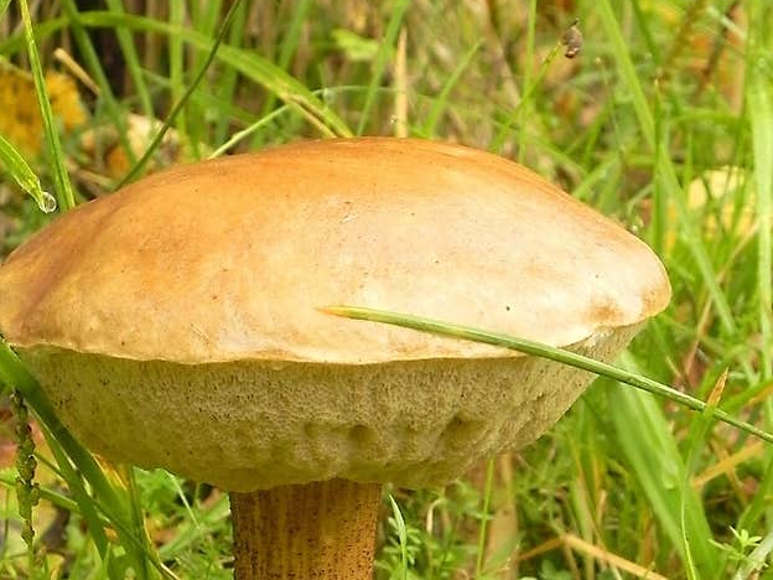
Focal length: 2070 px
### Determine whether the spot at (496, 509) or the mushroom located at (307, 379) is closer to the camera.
I'd say the mushroom located at (307, 379).

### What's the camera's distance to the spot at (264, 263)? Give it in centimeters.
30.8 centimeters, roughly.

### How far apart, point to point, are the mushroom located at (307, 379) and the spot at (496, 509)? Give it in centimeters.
Around 19.9 centimeters, point to point.

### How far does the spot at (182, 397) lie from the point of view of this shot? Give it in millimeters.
315 millimeters or so.

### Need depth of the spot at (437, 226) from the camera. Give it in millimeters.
It's about 316 millimeters away.

